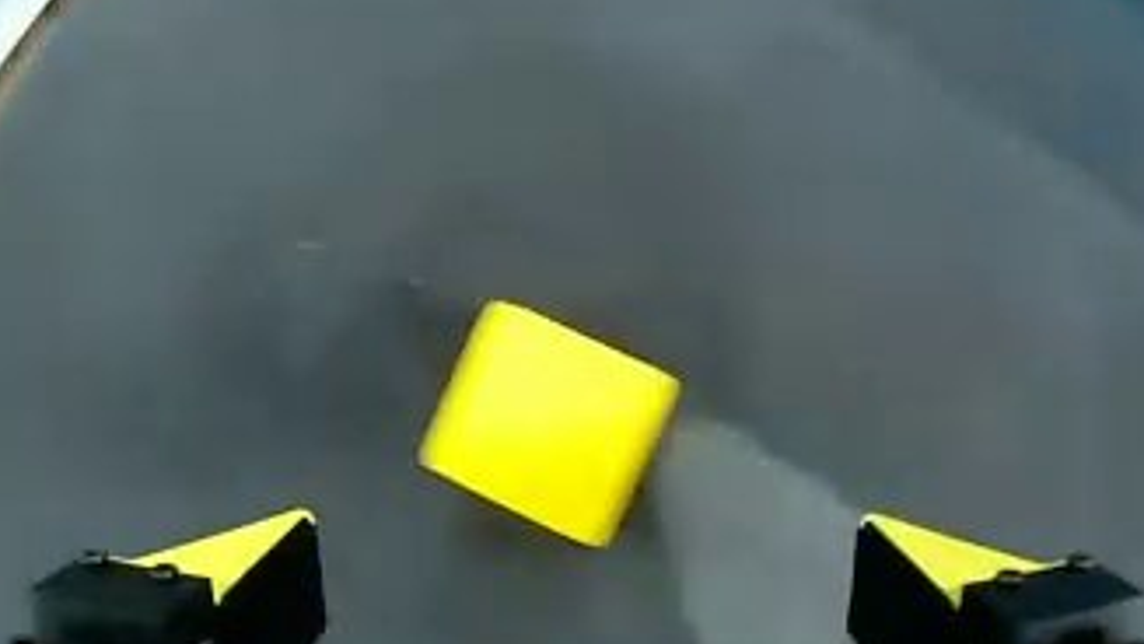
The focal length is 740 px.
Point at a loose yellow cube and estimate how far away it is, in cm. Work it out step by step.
Position in the image: (551, 418)
Endpoints: (451, 381), (646, 468)
Span in the image = √((646 - 451)² + (468 - 381)²) = 214 px
True span ≈ 3.4 cm
Distance from the camera = focal length · true span / span in the image = 740 · 3.4 / 214 = 11.8 cm
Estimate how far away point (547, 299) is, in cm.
15.1
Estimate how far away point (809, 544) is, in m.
0.133
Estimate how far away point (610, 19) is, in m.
0.169
